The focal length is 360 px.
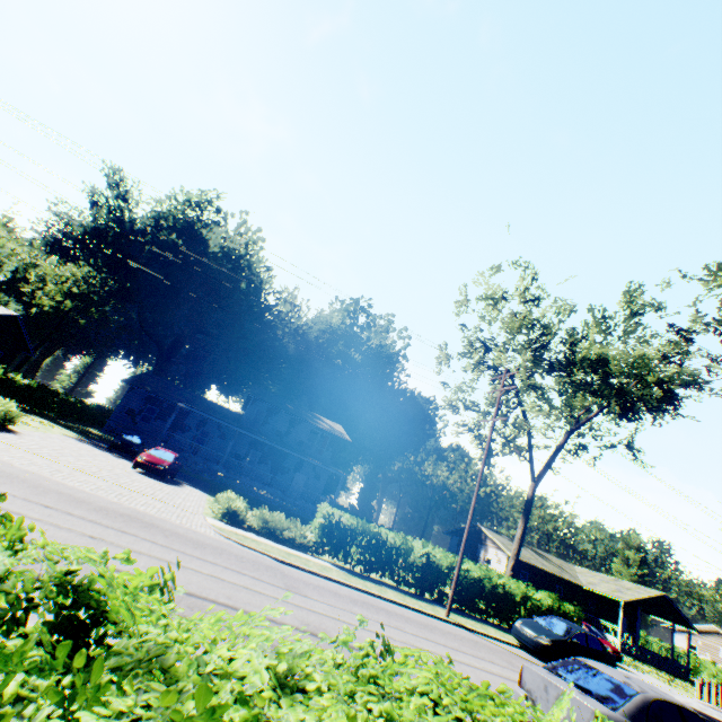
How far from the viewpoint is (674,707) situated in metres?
6.33

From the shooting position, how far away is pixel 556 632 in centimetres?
1546

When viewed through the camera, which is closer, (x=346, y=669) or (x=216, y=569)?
(x=346, y=669)

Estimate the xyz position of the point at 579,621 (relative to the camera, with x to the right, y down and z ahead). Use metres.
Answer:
(12.66, 15.08, 20.94)

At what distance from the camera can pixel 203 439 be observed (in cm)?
3369

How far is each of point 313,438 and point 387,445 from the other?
942 inches

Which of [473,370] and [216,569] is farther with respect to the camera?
[473,370]

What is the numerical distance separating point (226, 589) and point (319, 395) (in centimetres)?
5209

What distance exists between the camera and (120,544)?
7965mm

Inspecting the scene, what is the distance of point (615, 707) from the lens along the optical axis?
5.90 m

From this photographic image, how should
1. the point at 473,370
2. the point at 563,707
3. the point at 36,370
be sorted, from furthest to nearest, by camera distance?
the point at 36,370 > the point at 473,370 > the point at 563,707

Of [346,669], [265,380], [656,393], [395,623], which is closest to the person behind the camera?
[346,669]

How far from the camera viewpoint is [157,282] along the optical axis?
4366 centimetres

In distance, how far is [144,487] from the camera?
1662cm

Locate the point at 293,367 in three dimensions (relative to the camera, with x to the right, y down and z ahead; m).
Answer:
(-11.98, 1.11, 64.44)

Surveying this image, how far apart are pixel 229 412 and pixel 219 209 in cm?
3057

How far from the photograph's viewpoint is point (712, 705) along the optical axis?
22.3 metres

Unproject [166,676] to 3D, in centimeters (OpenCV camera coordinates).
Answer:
(-72, 117, 134)

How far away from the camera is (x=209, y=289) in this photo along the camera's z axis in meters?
48.1

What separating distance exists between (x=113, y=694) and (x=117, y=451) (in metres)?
32.7

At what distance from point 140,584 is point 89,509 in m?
10.3

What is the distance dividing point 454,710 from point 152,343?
6600cm

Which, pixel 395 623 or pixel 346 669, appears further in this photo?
pixel 395 623
